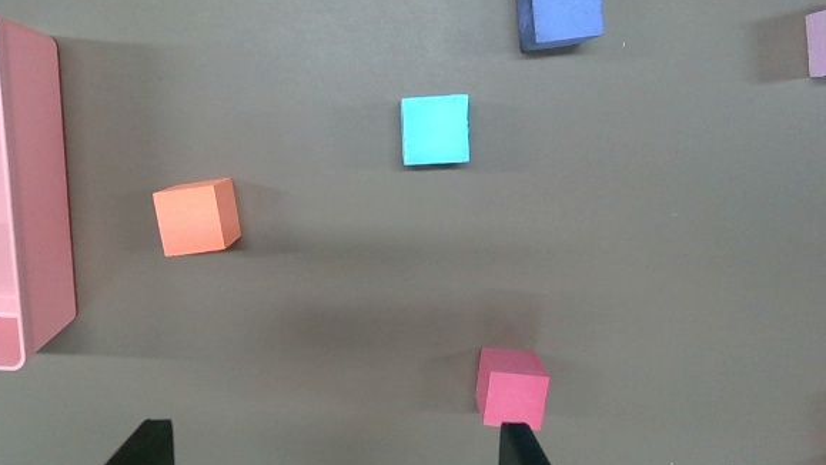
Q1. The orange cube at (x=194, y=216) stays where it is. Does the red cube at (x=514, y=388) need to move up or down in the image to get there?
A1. up

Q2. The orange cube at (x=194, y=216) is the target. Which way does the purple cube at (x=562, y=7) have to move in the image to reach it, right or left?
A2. left

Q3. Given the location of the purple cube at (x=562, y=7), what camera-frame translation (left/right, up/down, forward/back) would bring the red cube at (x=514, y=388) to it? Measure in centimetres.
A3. 2.4 cm to the right, 34.7 cm up, 6.9 cm back

